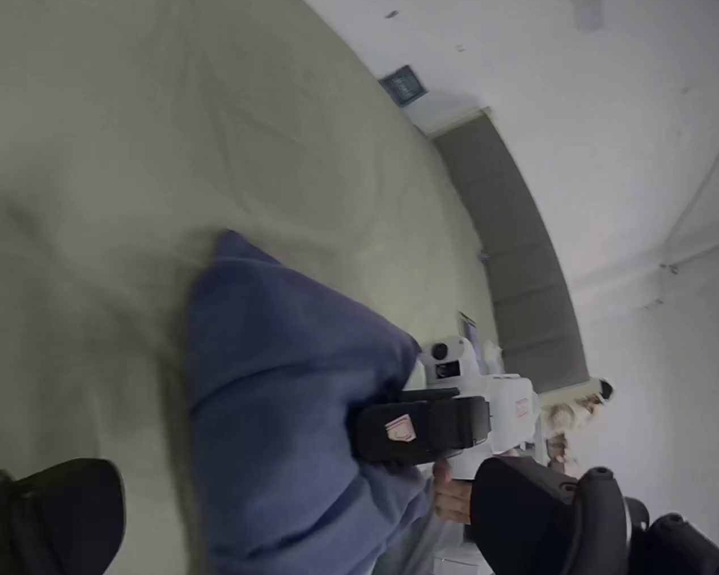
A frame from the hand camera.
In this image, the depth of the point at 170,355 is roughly 13.7 cm.
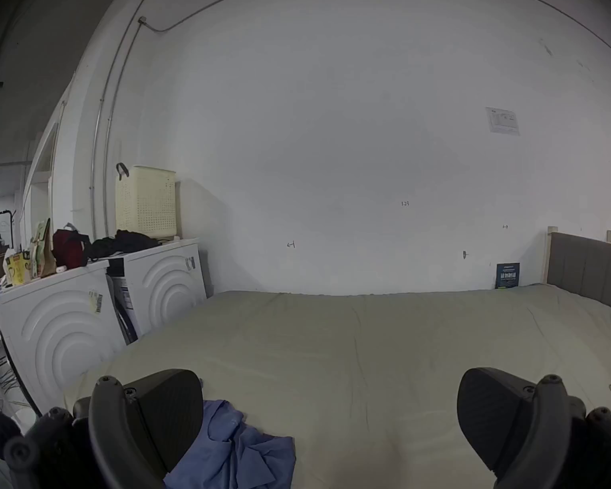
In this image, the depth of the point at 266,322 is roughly 89.8 cm.
